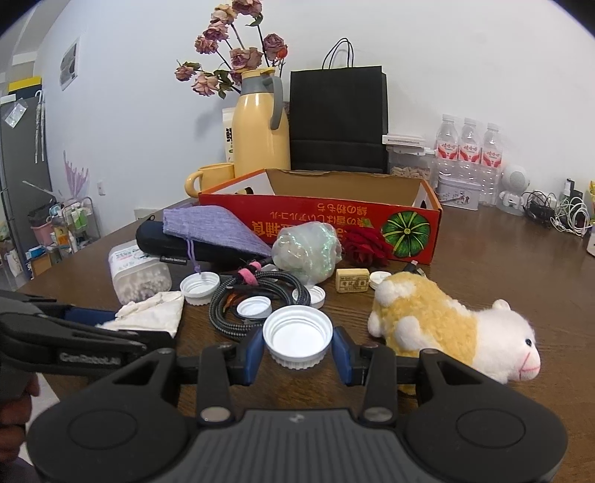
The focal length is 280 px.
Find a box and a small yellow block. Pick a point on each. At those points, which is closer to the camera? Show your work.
Box: at (404, 208), depth ≈ 29.0 cm
Small yellow block: at (348, 279), depth ≈ 26.1 cm
Compare the depths: 26.1 < 29.0
Closer: small yellow block
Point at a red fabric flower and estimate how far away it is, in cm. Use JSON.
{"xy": [366, 249], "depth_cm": 28.6}
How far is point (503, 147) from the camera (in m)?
0.538
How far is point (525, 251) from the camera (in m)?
0.348
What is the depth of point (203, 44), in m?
0.547
